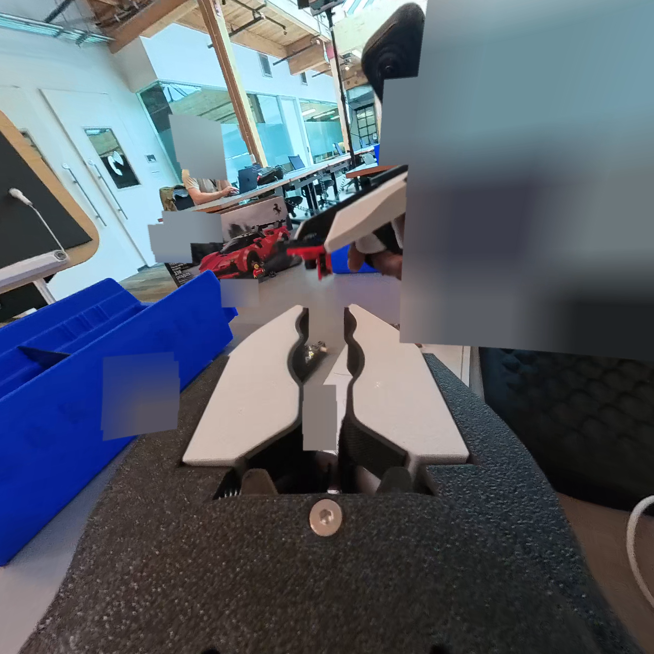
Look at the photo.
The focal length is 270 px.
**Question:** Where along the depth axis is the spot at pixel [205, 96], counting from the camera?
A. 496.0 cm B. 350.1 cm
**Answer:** A.

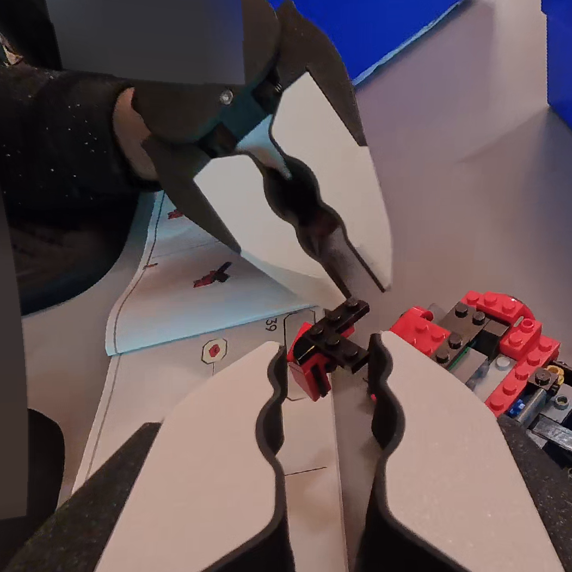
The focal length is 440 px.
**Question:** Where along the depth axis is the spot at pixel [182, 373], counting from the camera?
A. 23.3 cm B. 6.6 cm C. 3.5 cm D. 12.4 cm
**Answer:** A.

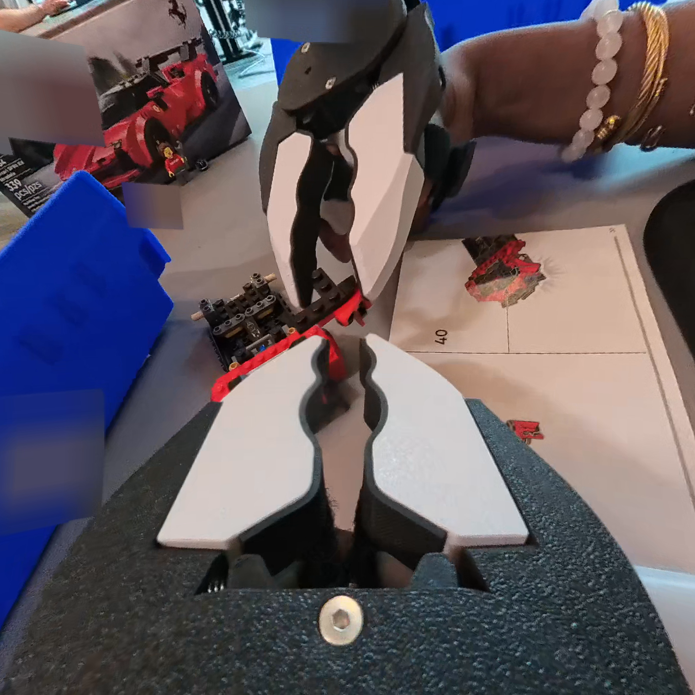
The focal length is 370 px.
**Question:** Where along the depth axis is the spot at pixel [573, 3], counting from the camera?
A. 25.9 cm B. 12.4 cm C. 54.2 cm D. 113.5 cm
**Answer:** A.

